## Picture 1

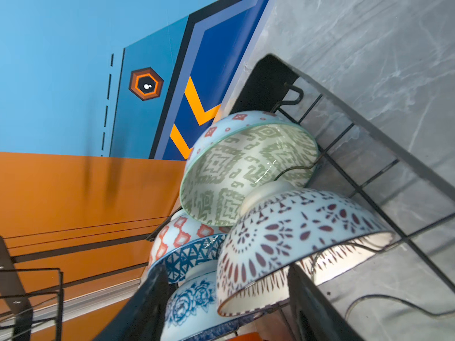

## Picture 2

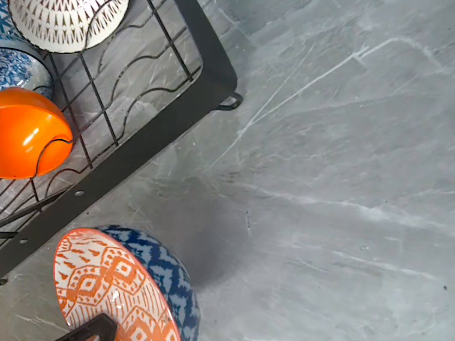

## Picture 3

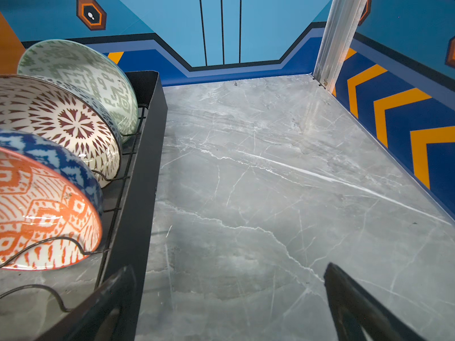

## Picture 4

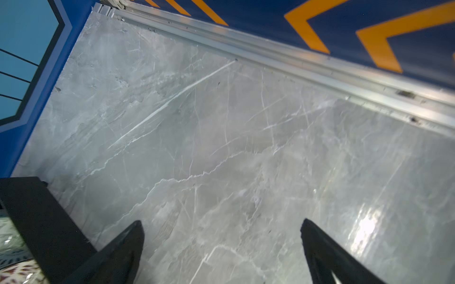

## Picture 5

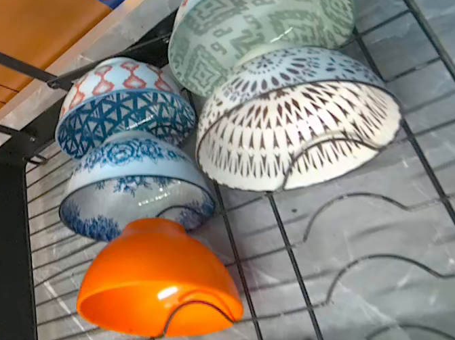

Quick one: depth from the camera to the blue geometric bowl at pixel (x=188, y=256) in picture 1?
196 millimeters

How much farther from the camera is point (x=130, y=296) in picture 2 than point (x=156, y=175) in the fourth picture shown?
34 millimeters

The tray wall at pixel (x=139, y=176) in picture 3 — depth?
153 millimeters

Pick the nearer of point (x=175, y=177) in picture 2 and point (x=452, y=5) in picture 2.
point (x=452, y=5) in picture 2

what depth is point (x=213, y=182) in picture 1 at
200 millimeters

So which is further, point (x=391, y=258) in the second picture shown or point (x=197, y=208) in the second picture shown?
point (x=197, y=208) in the second picture shown

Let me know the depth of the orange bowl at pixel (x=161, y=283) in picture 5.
287 millimeters

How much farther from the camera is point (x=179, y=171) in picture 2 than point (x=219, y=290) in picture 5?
52 millimeters

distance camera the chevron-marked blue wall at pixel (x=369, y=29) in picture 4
166 millimeters

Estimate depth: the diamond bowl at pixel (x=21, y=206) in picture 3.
169 millimeters

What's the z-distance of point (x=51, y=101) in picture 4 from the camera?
316 millimeters

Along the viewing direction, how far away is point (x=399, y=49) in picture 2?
296 millimeters

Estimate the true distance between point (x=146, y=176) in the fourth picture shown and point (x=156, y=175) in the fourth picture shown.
16 millimeters

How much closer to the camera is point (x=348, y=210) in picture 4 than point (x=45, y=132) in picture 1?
104 millimeters

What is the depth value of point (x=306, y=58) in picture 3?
427 millimeters

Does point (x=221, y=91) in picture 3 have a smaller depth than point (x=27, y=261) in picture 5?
yes

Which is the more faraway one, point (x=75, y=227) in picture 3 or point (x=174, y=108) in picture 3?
point (x=174, y=108) in picture 3

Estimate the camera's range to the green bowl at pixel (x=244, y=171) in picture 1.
211 millimeters

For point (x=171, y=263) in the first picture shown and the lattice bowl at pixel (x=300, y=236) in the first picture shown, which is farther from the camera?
point (x=171, y=263) in the first picture shown

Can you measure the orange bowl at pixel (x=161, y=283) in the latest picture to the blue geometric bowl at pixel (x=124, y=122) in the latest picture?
112 millimeters

